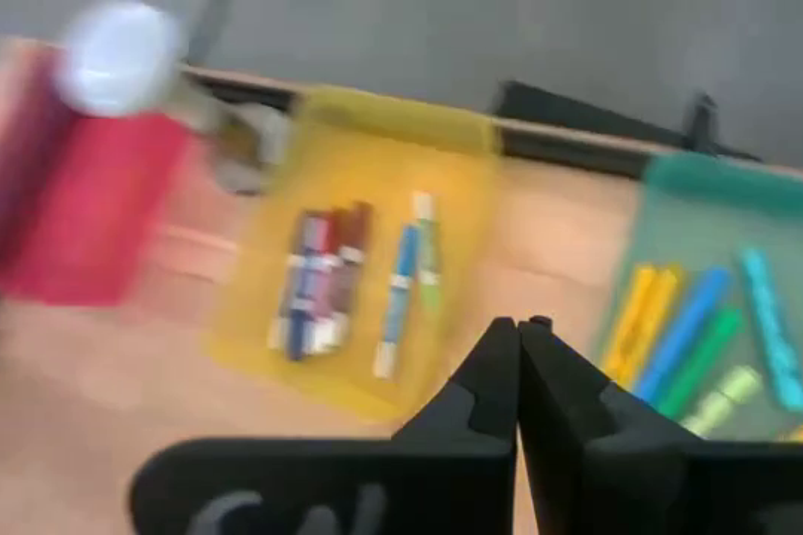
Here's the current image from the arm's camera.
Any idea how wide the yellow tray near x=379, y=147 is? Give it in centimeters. That'd be about 19.8 centimeters.
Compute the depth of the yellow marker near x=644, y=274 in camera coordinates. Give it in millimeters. The camera is 382 millimeters from the yellow marker near x=644, y=274.
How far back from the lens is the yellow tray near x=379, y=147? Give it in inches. Close to 19.0 inches.
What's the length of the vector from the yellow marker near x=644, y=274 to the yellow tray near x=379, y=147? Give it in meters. approx 0.280 meters
